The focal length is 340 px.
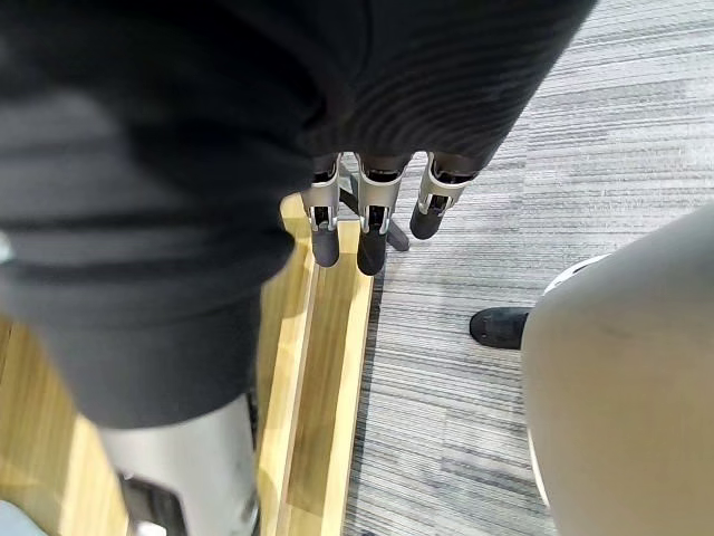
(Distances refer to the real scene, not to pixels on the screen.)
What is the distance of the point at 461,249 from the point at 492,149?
491mm

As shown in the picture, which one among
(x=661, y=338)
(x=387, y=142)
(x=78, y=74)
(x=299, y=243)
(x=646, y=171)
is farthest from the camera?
(x=646, y=171)

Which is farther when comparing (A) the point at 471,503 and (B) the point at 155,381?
(A) the point at 471,503

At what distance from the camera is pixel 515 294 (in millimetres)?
518

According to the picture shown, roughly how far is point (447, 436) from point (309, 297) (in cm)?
33.2

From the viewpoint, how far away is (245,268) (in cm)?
5.2

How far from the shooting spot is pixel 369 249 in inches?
7.32

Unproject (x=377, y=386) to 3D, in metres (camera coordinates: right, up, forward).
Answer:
(0.053, -0.185, 0.595)

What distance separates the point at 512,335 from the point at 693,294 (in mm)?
422

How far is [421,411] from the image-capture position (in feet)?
1.819

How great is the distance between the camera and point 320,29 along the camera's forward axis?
4.4 cm

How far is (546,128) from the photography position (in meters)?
0.533

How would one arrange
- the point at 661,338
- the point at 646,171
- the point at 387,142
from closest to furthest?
the point at 387,142
the point at 661,338
the point at 646,171

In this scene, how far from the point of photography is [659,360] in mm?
101

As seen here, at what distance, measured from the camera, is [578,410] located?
5.01 inches

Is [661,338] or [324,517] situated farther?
[324,517]

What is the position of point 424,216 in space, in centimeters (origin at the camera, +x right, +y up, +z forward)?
(3.8, 3.3, 16.6)

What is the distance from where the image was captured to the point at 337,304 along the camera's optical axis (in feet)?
1.779

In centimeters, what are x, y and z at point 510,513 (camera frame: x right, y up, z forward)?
(23.2, -32.8, 47.7)

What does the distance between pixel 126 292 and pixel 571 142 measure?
0.638 metres

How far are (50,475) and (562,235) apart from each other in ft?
2.103

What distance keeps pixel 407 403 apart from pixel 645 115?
0.560 m

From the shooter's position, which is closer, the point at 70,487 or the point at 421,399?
the point at 70,487
